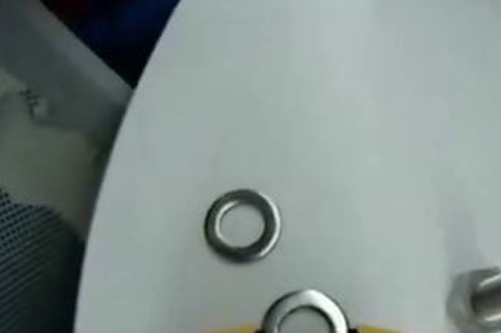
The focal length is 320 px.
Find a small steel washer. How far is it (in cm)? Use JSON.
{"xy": [241, 254], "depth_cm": 14.0}
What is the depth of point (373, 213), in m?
0.148
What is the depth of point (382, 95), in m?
0.184
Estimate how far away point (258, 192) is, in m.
0.154
